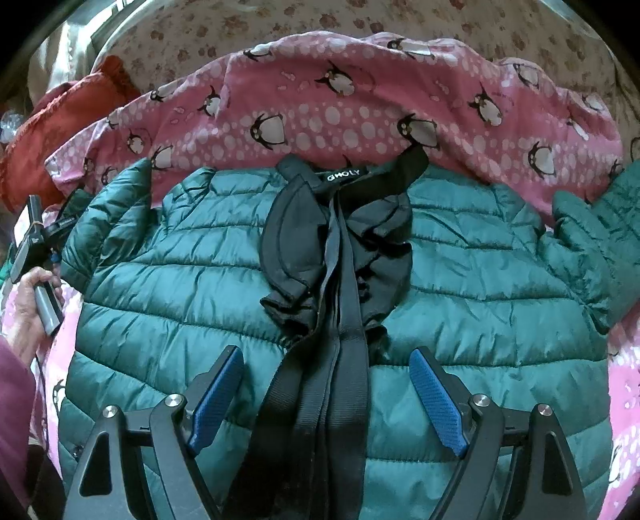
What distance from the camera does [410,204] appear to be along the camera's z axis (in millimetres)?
212

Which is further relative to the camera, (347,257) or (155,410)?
(347,257)

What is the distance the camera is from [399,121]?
237 mm

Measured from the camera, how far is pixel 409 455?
0.085 meters

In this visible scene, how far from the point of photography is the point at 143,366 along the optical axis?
119mm

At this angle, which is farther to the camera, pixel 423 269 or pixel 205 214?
pixel 205 214

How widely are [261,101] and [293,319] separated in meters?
0.294

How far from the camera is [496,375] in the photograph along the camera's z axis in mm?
102

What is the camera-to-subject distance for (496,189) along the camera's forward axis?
0.697ft

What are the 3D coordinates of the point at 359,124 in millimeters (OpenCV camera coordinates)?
(45, -192, 251)

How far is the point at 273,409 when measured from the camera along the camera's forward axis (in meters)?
0.097

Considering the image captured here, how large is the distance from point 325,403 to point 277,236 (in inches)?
5.04

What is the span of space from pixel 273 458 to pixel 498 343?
0.132 meters

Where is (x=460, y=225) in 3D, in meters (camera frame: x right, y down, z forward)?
(0.121, -0.051, 0.188)

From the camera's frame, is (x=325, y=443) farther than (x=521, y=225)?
No

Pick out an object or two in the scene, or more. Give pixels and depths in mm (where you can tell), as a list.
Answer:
- pink penguin blanket [360, 107]: 238 mm
- floral beige bedcover [400, 24]
- dark green quilted puffer jacket [168, 303]: 149 mm

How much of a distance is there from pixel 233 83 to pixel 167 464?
383mm

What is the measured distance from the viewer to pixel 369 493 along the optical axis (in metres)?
0.077
